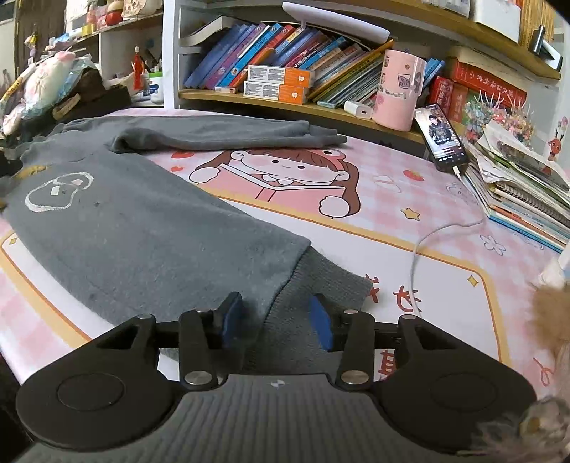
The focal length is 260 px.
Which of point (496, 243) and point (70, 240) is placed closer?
point (70, 240)

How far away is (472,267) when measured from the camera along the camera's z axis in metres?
0.22

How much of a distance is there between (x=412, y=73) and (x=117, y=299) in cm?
56.3

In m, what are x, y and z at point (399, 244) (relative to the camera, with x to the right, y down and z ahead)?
(0.121, 0.008, 0.241)

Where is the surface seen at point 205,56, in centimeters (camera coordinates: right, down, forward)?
(-20.5, -52.5, 62.6)

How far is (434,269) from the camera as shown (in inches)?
8.50

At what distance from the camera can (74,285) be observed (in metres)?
0.15

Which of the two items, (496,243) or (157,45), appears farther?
(157,45)

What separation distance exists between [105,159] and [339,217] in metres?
0.32

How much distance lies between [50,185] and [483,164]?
0.63 metres

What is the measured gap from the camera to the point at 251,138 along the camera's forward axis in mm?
399

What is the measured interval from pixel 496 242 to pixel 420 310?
0.21 m

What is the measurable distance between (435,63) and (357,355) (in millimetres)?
646

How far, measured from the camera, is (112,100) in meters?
0.63

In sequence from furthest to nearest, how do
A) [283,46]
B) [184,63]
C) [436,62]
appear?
1. [184,63]
2. [283,46]
3. [436,62]

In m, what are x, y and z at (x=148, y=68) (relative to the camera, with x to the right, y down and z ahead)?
(-0.463, -0.615, 0.747)

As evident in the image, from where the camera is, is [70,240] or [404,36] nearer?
[70,240]

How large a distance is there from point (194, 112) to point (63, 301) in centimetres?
55.7

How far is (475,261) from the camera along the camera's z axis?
229 millimetres

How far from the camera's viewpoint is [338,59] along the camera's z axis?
50.3 centimetres

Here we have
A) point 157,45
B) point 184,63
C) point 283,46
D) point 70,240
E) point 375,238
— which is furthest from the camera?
point 157,45

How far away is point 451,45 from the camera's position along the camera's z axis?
16.05 inches

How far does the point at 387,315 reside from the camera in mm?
174
